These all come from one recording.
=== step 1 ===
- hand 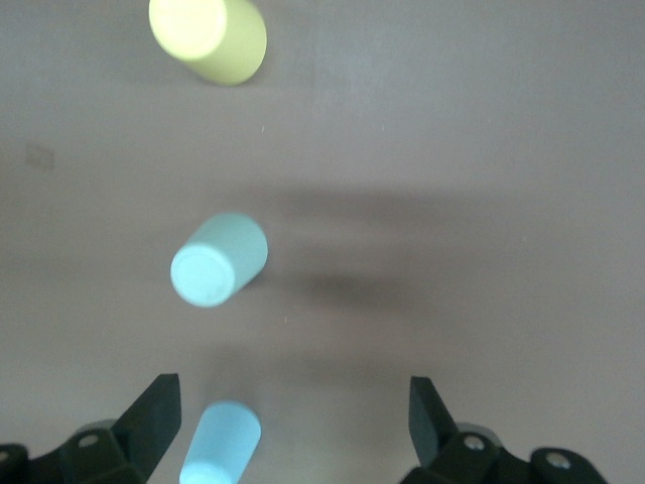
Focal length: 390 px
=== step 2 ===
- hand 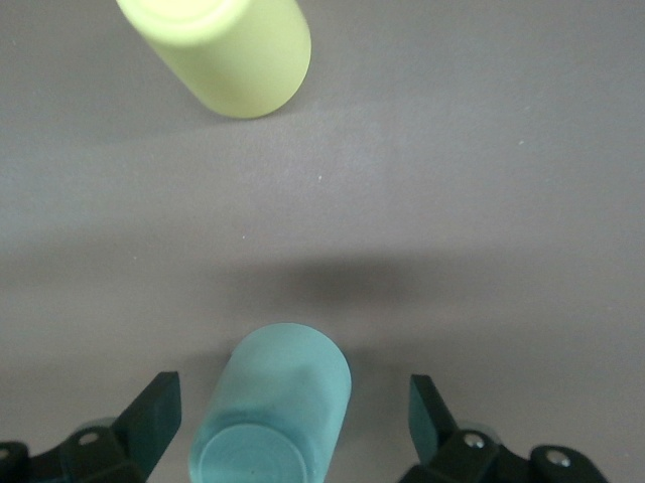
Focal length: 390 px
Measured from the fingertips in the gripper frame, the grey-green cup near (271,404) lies 1.0 cm to the left, 0.1 cm down and 1.3 cm back.
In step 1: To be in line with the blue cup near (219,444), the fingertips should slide 9.8 cm to the left.
